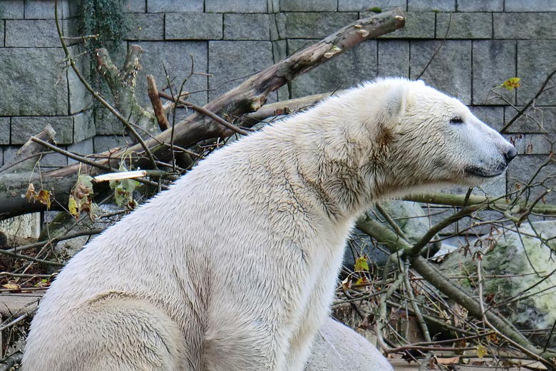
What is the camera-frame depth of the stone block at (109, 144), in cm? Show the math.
Edges: (93, 144), (125, 142)
Actual size parallel to the image plane ≈ 34.0 cm
Size in pixels = √((125 − 93)² + (144 − 142)²) = 32 px
Focal length ≈ 1760 px
Distance from the camera = focal length × actual size / size in pixels = 1760 × 34.0 / 32 = 1870.0 cm
